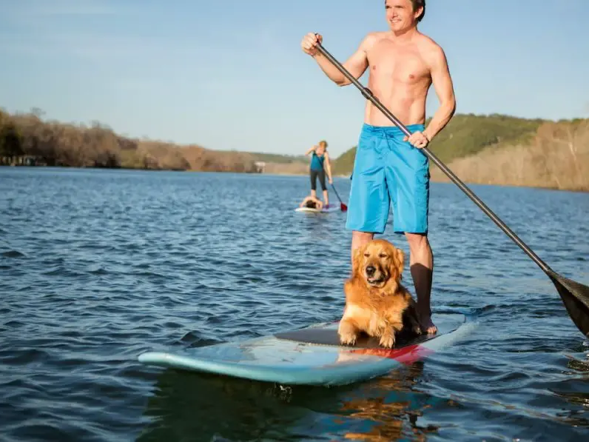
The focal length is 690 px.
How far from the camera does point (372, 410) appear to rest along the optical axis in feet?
15.8

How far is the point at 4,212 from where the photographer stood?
71.3 feet

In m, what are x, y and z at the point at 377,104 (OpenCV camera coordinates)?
(0.78, -1.08, 6.43)

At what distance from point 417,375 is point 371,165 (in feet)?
6.65

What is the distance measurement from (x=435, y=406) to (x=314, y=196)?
22.2m

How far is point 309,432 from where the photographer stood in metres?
4.36

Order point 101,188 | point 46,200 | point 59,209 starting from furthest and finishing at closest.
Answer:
point 101,188 > point 46,200 > point 59,209

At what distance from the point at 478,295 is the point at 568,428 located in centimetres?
560

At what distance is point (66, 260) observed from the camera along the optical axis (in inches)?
471

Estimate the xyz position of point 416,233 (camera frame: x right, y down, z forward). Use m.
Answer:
(1.17, 0.12, 6.57)

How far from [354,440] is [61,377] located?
2.41 meters

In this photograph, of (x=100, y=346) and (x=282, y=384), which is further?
(x=100, y=346)

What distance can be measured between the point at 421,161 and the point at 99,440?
3747 millimetres

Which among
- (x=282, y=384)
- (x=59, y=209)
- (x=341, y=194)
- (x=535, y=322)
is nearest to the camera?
(x=282, y=384)

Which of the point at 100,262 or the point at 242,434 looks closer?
the point at 242,434

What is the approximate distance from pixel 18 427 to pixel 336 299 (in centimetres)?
538

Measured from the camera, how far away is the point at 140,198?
37.5 metres

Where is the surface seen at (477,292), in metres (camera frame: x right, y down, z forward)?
(2.74, 1.08, 10.26)

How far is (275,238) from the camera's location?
695 inches

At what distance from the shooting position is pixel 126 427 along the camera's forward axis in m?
4.37

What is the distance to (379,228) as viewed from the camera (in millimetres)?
6558

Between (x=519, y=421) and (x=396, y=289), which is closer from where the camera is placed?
(x=519, y=421)

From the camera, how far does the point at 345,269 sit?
12338 mm
